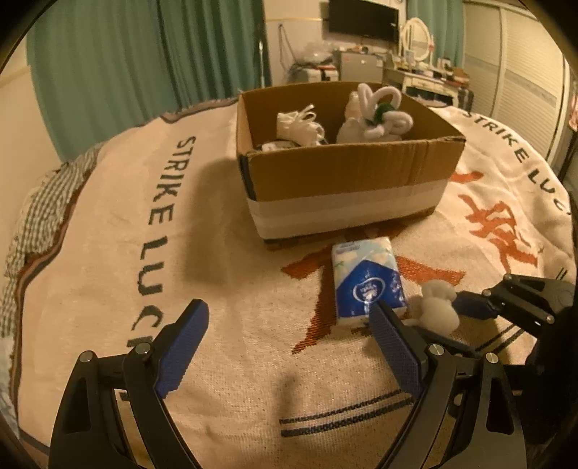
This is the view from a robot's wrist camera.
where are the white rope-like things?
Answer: in the cardboard box
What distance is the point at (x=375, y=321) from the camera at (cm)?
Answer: 10.5
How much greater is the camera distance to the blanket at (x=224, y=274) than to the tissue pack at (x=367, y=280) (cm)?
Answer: 5.4
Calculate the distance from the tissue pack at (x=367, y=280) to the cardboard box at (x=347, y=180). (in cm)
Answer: 7.7
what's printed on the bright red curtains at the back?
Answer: the curtains are green, and look plain
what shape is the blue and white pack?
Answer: it's roughly rectangular.
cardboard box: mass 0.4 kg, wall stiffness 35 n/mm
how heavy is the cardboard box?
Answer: 0.4 kg
